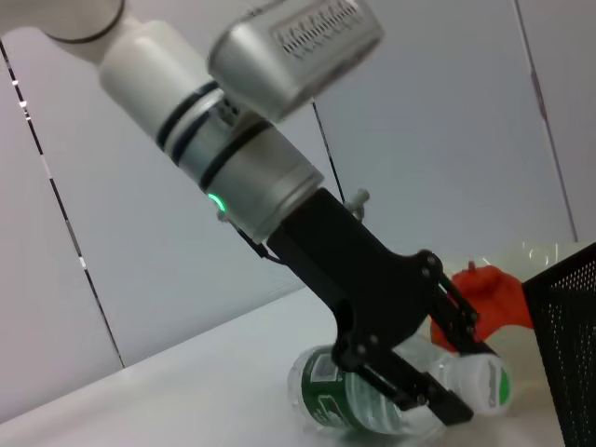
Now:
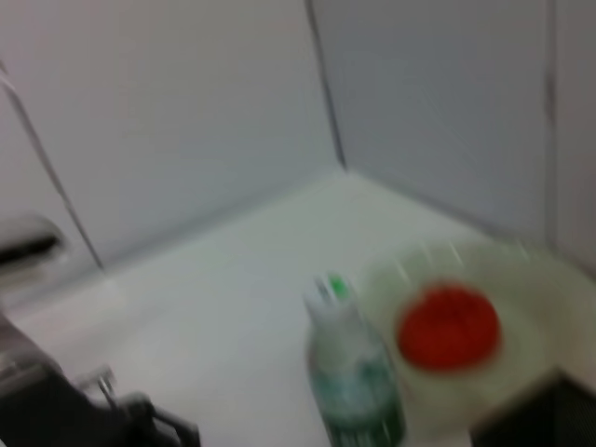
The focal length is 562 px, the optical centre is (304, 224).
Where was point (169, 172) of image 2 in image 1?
[184, 241]
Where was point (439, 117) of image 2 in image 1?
[436, 147]
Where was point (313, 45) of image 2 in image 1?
[316, 127]
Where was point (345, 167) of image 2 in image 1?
hidden
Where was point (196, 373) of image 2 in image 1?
[210, 397]
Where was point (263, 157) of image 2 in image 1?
hidden
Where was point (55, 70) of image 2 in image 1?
[83, 140]
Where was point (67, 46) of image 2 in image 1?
[96, 119]
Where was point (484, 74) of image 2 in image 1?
[470, 85]
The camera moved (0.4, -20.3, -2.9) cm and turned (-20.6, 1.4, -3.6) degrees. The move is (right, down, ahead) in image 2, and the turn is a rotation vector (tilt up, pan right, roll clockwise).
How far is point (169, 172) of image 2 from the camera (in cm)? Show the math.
In image 1: (184, 241)
Lens distortion: small
Corrected for the turn = (184, 241) rotated by (20.6, -1.4, 3.6) degrees = (168, 23)
Parallax in y = 23 - 172 = -149 px
Pixels from centre = 23 - 224 = -201 px
Depth = (focal length * move down - pixels from centre * move ahead) / parallax = (562 * (-20.3) - (-201) * (-2.9)) / (-149) = (-11408.6 - 582.9) / (-149) = -11991.5 / (-149) = 80.5 cm
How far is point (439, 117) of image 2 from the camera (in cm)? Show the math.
In image 1: (436, 147)
Lens distortion: small
Corrected for the turn = (436, 147) rotated by (20.6, -1.4, 3.6) degrees = (449, -69)
Parallax in y = -69 - 117 = -186 px
Pixels from centre = -69 - 224 = -293 px
Depth = (focal length * move down - pixels from centre * move ahead) / parallax = (562 * (-20.3) - (-293) * (-2.9)) / (-186) = (-11408.6 - 849.7) / (-186) = -12258.3 / (-186) = 65.9 cm
